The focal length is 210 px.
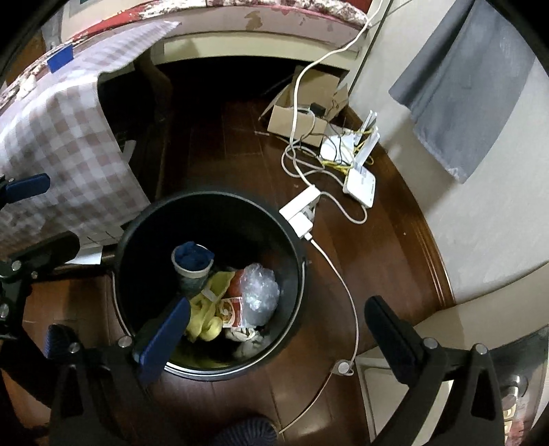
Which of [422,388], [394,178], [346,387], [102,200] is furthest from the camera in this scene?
[394,178]

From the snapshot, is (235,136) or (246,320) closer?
(246,320)

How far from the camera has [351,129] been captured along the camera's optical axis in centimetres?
80.3

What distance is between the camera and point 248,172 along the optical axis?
24.09 inches

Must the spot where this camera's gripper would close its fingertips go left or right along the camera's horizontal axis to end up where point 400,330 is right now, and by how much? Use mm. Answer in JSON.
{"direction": "right", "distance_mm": 51}

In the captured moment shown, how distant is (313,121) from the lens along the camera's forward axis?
0.631 metres

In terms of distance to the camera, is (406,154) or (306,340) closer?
(306,340)

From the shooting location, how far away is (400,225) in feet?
2.054

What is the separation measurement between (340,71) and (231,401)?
1.168m

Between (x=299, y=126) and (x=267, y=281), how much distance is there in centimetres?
56.7

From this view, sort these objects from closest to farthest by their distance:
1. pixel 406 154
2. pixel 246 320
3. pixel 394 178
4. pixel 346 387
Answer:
pixel 246 320
pixel 346 387
pixel 406 154
pixel 394 178

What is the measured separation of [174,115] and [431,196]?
0.981 m

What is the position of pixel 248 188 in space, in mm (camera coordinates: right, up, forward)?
(-80, 136, 586)

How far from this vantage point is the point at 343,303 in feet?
1.574

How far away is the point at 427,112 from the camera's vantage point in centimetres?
31.3

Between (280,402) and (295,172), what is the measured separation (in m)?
0.634

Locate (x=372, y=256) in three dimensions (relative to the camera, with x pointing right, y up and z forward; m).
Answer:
(0.274, -0.057, 0.553)

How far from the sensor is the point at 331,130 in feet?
2.251

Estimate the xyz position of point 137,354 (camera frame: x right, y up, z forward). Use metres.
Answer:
(-0.052, -0.044, 0.057)

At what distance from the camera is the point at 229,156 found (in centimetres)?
63.0

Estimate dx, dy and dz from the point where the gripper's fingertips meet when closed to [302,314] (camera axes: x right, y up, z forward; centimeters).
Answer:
(2.7, -4.9, 8.9)

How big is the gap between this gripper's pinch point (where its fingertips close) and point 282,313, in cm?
15.6

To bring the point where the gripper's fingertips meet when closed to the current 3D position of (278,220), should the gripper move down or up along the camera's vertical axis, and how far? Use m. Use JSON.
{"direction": "up", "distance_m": 0.057}

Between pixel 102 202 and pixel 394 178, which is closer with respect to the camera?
pixel 102 202

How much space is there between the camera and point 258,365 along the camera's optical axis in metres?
0.186

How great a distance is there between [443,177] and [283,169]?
0.506 metres

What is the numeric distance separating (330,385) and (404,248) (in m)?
0.462
